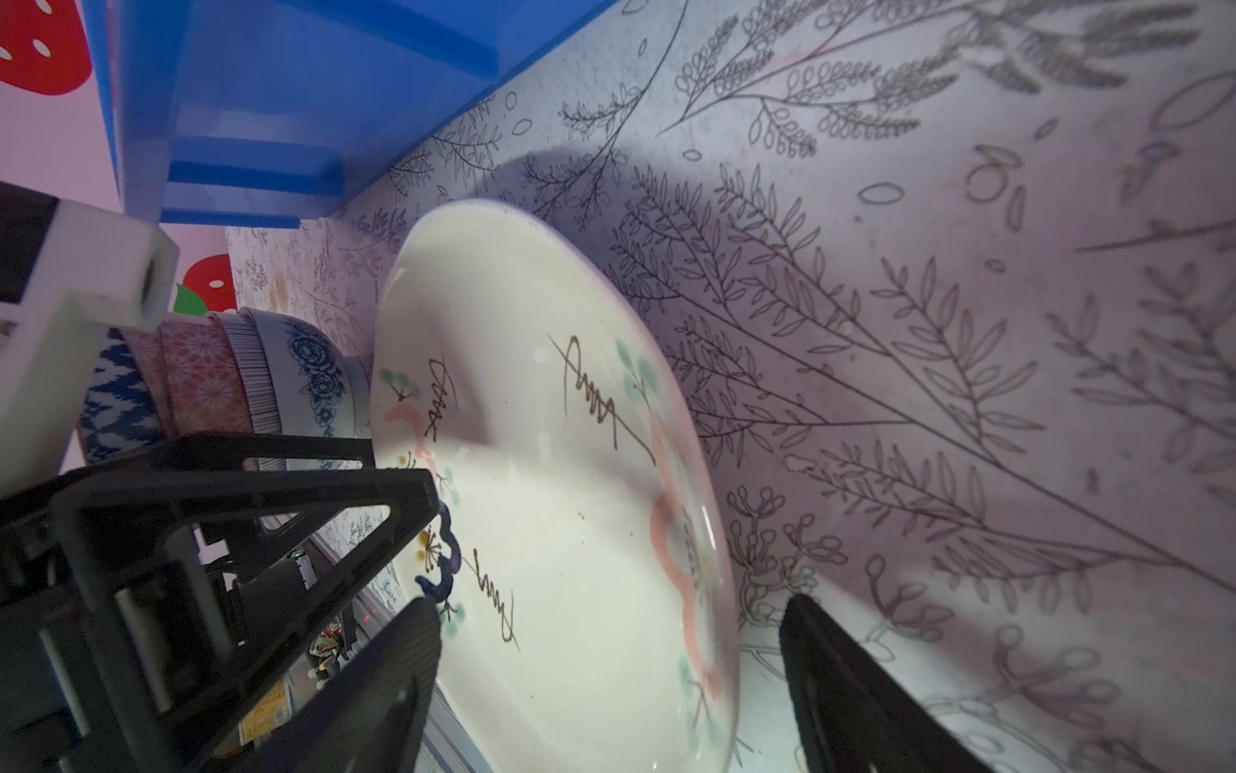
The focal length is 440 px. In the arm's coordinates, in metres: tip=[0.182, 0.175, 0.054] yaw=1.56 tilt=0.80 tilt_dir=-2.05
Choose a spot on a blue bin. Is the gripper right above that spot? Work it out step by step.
Blue bin: at (268, 103)
Spot straight below the gripper: (680, 566)
Gap right in the image ≈ -0.134 m
Gap up in the image ≈ 0.129 m
Image right, in the arm's axes = (cos(yaw), sin(yaw)) = (cos(1.56), sin(1.56)) = (0.011, 1.000)
Image up, in the arm's axes = (-sin(yaw), cos(yaw)) = (-1.000, 0.011)
Move = gap right × image right + gap up × image up = -0.134 × (0.011, 1.000) + 0.129 × (-1.000, 0.011) = (-0.130, -0.133) m
Target = tip + move = (0.182, 0.175) + (-0.130, -0.133) = (0.052, 0.042) m
Length of the move = √((-0.130)² + (-0.133)²) = 0.186 m
Lined up (within 0.02 m)? 0.186 ≥ 0.02, so no
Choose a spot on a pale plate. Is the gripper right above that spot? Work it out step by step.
Pale plate: at (530, 398)
Spot straight below the gripper: (680, 566)
Gap right in the image ≈ -0.060 m
Gap up in the image ≈ 0.035 m
Image right, in the arm's axes = (cos(yaw), sin(yaw)) = (cos(1.56), sin(1.56)) = (0.011, 1.000)
Image up, in the arm's axes = (-sin(yaw), cos(yaw)) = (-1.000, 0.011)
Move = gap right × image right + gap up × image up = -0.060 × (0.011, 1.000) + 0.035 × (-1.000, 0.011) = (-0.036, -0.060) m
Target = tip + move = (0.182, 0.175) + (-0.036, -0.060) = (0.146, 0.115) m
Length of the move = √((-0.036)² + (-0.060)²) = 0.070 m
Lined up (within 0.02 m)? 0.070 ≥ 0.02, so no
